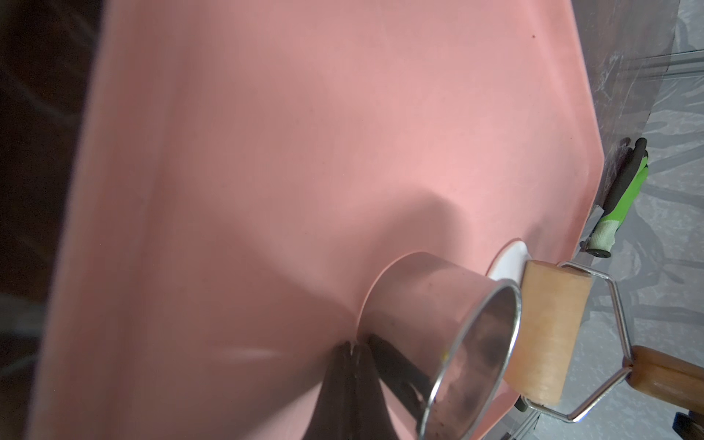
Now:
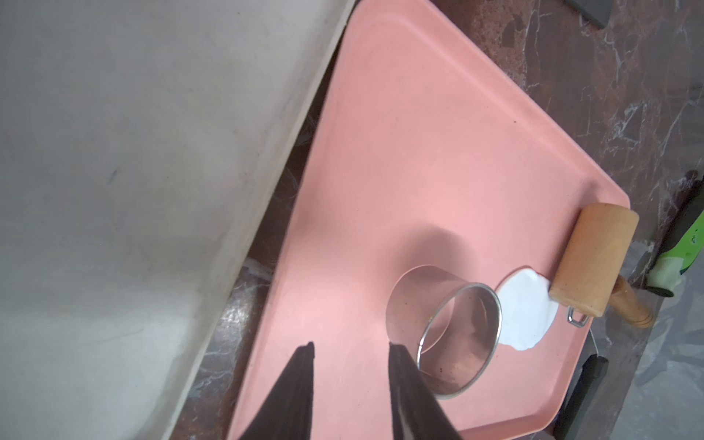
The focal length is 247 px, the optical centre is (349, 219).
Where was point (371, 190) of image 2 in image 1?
[329, 120]
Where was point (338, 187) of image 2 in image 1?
[257, 104]
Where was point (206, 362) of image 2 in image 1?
out of view
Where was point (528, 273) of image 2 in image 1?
[518, 246]
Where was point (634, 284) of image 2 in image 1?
[581, 247]
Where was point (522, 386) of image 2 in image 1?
hidden
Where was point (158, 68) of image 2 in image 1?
out of view
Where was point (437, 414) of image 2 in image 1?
on the gripper
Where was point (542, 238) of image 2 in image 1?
[532, 206]
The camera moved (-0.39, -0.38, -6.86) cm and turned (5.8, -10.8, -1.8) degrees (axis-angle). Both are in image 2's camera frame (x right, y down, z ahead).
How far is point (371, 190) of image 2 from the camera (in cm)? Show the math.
Match in image 1: (329, 120)
Lens distortion: small, but non-square pixels can throw off triangulation
Estimated depth ≈ 14.1 cm
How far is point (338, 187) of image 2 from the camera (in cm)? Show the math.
Match in image 1: (257, 104)
Lens distortion: small, but non-square pixels can throw off triangulation
Estimated depth ≈ 13.2 cm
